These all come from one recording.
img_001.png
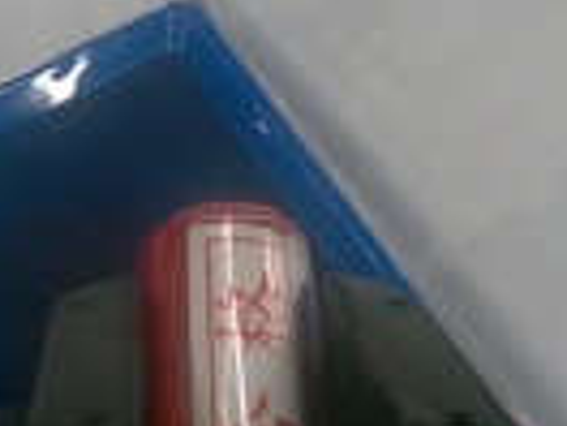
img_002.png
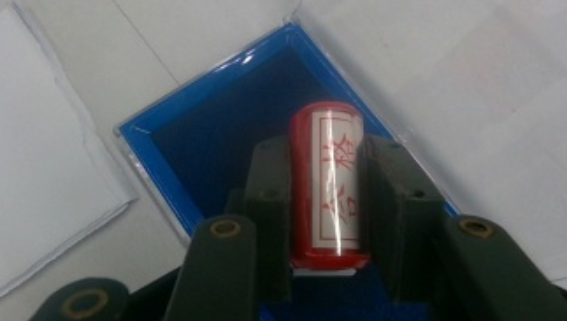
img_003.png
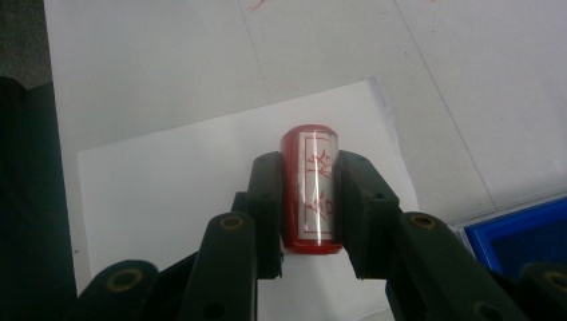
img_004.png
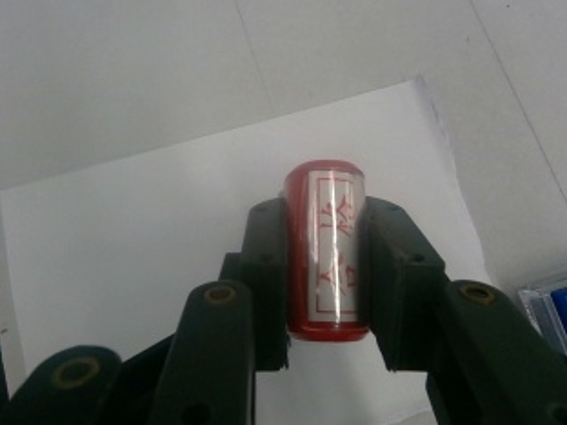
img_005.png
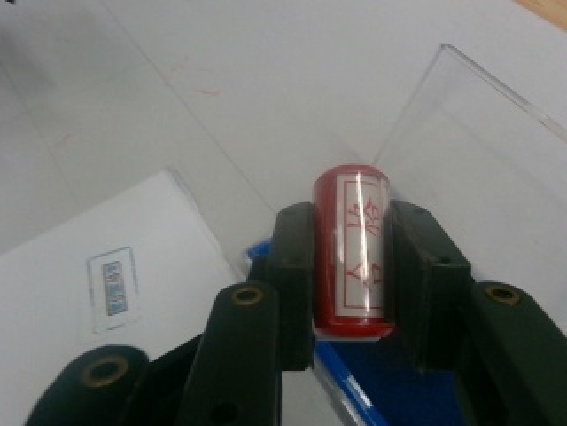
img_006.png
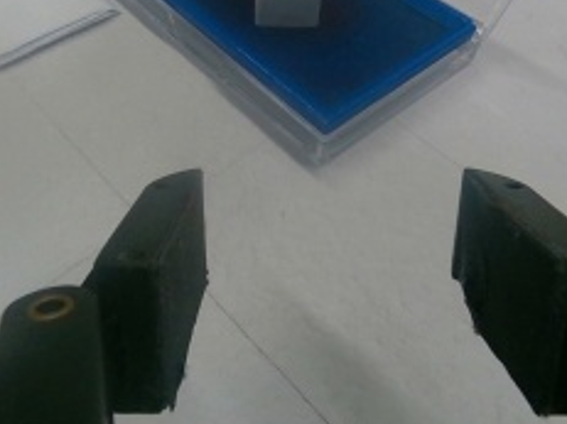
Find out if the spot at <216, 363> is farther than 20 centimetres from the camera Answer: No.
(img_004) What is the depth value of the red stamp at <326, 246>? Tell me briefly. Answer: I'd say 8.9 centimetres.
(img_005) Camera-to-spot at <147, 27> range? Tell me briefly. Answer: Estimated at 32.6 centimetres.
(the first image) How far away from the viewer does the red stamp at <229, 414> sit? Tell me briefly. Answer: It's roughly 9.0 centimetres from the lens.
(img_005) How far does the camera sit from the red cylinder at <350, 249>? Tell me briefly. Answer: Its depth is about 9.0 centimetres.
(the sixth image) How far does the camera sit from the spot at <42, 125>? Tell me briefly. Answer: Roughly 17.9 centimetres from the viewpoint.
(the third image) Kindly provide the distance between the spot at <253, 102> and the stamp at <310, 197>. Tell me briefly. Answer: The distance is about 7.9 centimetres.
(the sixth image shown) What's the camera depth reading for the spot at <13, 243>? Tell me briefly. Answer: It's 15.4 centimetres away.
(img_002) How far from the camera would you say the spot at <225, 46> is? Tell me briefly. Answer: 16.9 centimetres or so.
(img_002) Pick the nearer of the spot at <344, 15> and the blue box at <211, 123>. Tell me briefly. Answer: The blue box at <211, 123> sits closer.
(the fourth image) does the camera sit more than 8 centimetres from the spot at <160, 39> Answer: Yes.
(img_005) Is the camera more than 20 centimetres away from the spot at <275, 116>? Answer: Yes.
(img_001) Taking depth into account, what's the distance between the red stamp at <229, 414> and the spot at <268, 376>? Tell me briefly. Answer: Around 0.6 centimetres.
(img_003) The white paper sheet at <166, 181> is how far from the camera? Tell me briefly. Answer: It's roughly 13.8 centimetres from the lens.
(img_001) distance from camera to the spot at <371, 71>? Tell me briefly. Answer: Approximately 19.5 centimetres.
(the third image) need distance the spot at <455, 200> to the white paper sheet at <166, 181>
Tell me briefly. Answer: The distance is about 14.2 centimetres.
